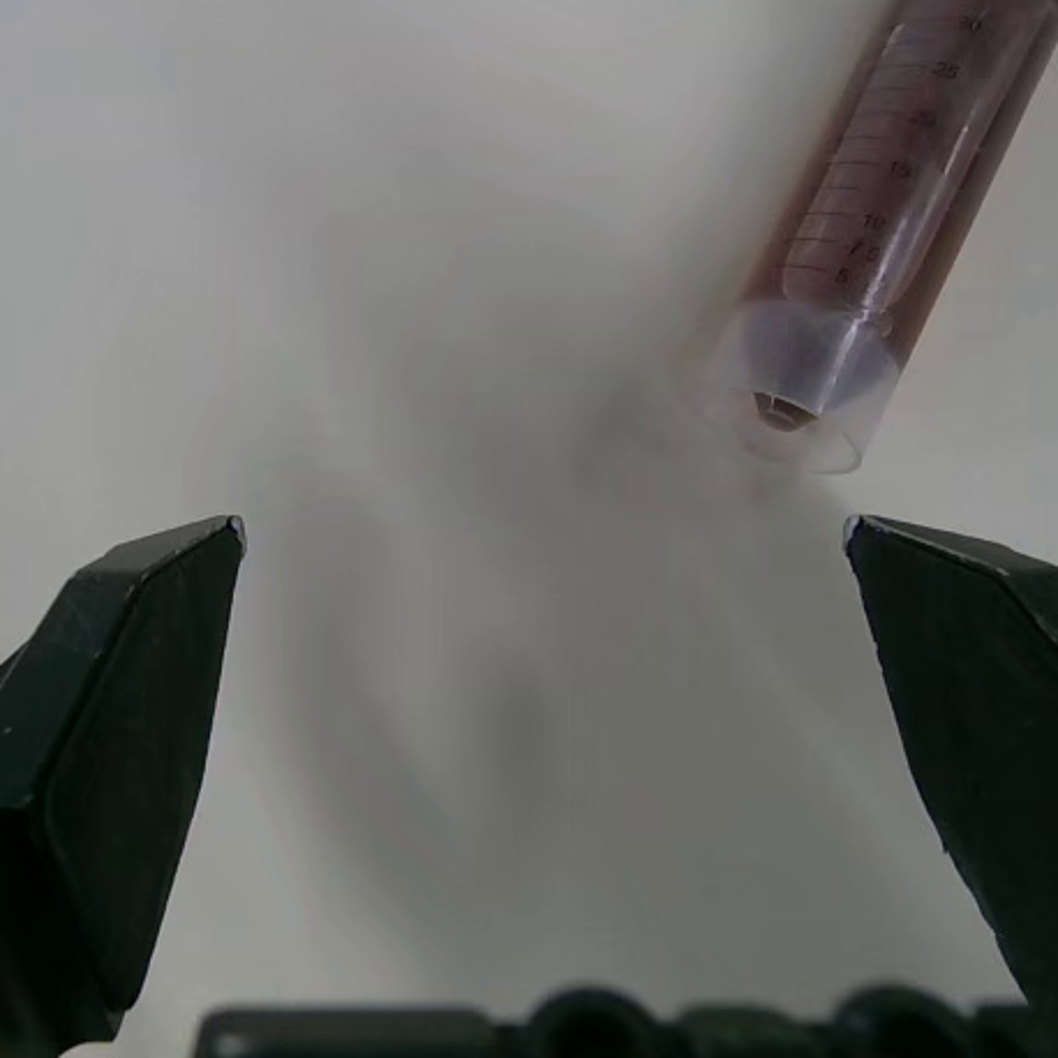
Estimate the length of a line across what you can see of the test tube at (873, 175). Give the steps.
Real span ≈ 2.6 cm
Opposite edges: (818, 149), (968, 221)
Span in pixels = √((968 − 818)² + (221 − 149)²) = 166 px
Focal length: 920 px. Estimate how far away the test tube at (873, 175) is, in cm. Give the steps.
Distance from the camera = focal length × real span ÷ span in pixels = 920 × 2.6 ÷ 166 = 14.4 cm
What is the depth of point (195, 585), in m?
0.087
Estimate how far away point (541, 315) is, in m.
0.168
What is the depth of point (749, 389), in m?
0.143
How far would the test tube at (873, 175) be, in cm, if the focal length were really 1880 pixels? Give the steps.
Distance from the camera = focal length × real span ÷ span in pixels = 1880 × 2.6 ÷ 166 = 29.4 cm
